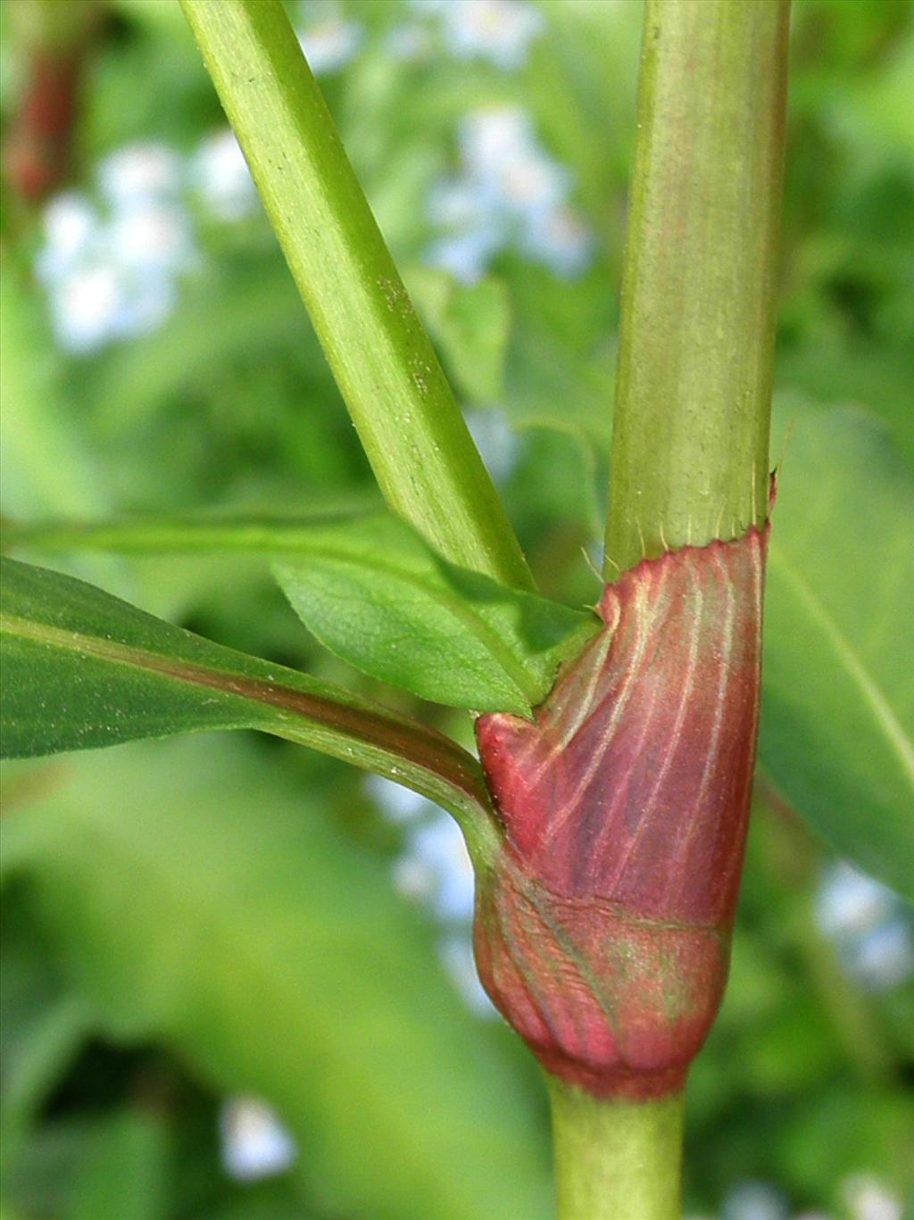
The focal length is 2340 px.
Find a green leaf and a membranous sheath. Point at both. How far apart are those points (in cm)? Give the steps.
Green leaf: pixel (428, 618), depth ≈ 6.5 cm
Membranous sheath: pixel (627, 824), depth ≈ 6.6 cm
Offset across the image ≈ 0.8 cm
Depth offset = 6.6 - 6.5 = 0.1 cm
Total distance = √(offset across the image² + depth offset²) = √(0.8² + 0.1²) = 0.8 cm
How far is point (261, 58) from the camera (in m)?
0.07
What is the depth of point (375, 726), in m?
0.07
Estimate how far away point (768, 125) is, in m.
0.07
